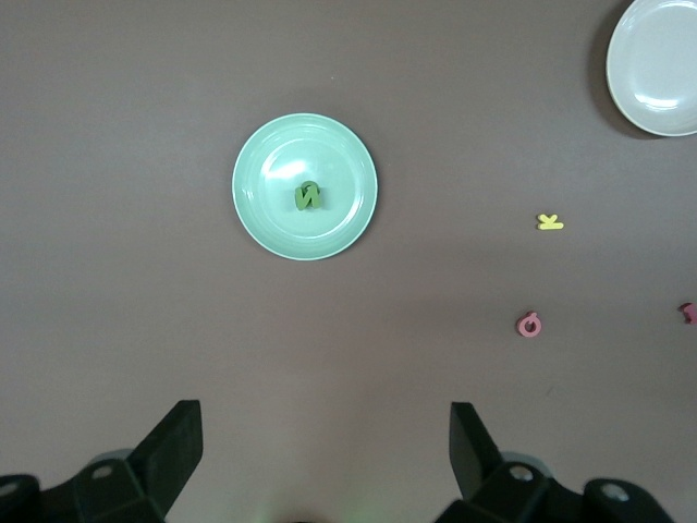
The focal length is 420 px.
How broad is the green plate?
Approximately 19.9cm.
